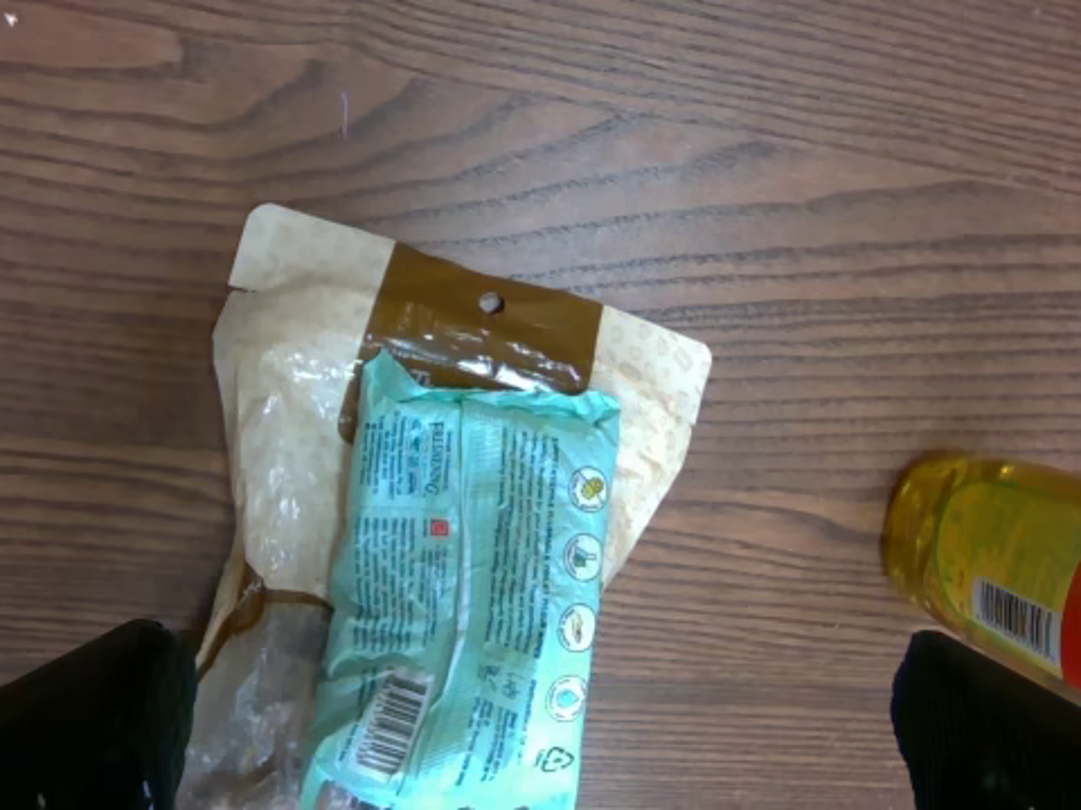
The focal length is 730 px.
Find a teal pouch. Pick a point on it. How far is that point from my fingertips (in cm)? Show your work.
Where the fingertips would meet: pixel (525, 665), depth: about 9.5 cm
Teal pouch: pixel (478, 487), depth: about 20.0 cm
Forward = object depth - fingertip depth = 20.0 - 9.5 = 10.5 cm
Right of the fingertips: about -1.4 cm
Down from the fingertips: about -1.2 cm
Total distance = sqrt(forward^2 + right^2 + down^2) = sqrt(10.5^2 + (-1.4)^2 + (-1.2)^2) = 10.7 cm
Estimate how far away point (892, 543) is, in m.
0.268
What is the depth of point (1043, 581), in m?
0.210
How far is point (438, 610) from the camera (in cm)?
20.1
